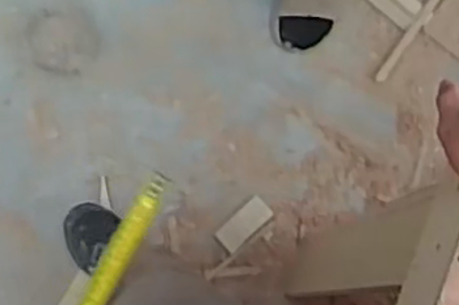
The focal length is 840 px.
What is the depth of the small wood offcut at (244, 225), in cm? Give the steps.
Opposite edges: (221, 245), (266, 203)
Actual span: about 11.3 cm
Apparent span = sqrt((266 - 221)^2 + (245 - 203)^2) = 62 px
Distance = focal length * actual span / apparent span = 840 * 11.3 / 62 = 153.1 cm
